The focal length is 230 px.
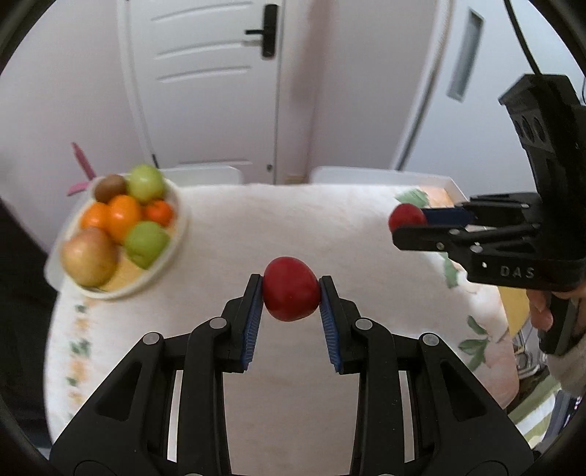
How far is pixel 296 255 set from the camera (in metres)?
0.258

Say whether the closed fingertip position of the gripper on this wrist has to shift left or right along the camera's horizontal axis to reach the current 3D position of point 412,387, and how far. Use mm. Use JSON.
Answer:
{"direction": "right", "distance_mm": 41}

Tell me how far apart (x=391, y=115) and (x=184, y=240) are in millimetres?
430

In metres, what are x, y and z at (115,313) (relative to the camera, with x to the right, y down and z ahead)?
(-0.198, 0.101, 0.180)

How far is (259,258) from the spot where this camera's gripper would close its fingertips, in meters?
0.126

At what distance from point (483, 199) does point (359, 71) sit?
1.659ft

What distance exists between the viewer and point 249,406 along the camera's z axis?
14.7 cm

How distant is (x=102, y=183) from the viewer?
0.735ft

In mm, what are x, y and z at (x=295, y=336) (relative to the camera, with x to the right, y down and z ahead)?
(3, 107, 196)

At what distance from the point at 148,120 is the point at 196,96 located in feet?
1.039

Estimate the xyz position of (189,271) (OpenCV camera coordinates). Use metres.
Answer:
(-0.114, 0.054, 0.230)

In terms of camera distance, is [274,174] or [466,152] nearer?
[466,152]

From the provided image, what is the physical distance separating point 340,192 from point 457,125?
0.303 meters

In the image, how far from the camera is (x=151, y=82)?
0.799 metres

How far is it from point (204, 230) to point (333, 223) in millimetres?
167

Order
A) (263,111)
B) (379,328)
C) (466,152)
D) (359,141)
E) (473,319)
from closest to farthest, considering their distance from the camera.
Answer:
(379,328)
(473,319)
(466,152)
(359,141)
(263,111)

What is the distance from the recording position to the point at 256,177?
138.1 cm

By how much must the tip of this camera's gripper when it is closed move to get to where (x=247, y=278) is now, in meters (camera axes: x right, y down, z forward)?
(-0.047, 0.023, 0.103)

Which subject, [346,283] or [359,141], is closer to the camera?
[346,283]

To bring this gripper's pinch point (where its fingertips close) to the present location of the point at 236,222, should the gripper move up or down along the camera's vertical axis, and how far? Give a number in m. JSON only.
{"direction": "up", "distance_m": 0.037}

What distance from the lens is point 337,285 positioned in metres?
0.236

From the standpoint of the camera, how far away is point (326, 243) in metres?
0.272

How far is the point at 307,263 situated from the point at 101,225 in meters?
0.265

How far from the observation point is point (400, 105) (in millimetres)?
347

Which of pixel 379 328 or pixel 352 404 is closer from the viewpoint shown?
pixel 379 328

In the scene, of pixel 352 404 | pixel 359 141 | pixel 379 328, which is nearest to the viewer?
pixel 379 328

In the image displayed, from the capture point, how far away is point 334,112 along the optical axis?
73.9 cm
